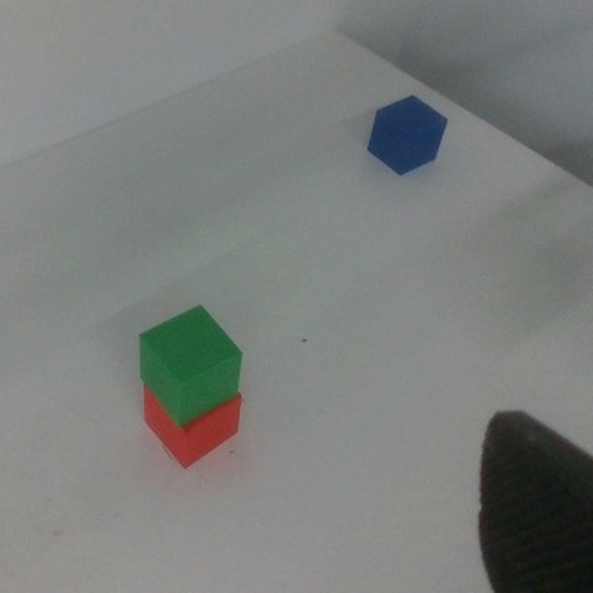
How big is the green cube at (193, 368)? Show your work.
Real size ≈ 6.9 cm
Edges: (166, 321), (215, 406)
Apparent size = √((215 - 166)² + (406 - 321)²) = 98 px
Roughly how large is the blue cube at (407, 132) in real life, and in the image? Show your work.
Real size ≈ 6.7 cm
Edges: (385, 164), (426, 105)
Apparent size = √((426 - 385)² + (164 - 105)²) = 72 px
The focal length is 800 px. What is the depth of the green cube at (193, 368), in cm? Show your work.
Depth = focal length × real size / apparent size = 800 × 6.9 / 98 = 56.3 cm
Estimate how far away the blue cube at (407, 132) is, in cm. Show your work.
Depth = focal length × real size / apparent size = 800 × 6.7 / 72 = 74.4 cm
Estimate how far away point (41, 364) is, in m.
0.649
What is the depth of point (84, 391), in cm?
63.0
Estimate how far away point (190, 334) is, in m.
0.528
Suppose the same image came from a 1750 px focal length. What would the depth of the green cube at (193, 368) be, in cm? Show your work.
Depth = focal length × real size / apparent size = 1750 × 6.9 / 98 = 123.2 cm
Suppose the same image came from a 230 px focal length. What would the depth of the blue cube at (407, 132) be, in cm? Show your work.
Depth = focal length × real size / apparent size = 230 × 6.7 / 72 = 21.4 cm
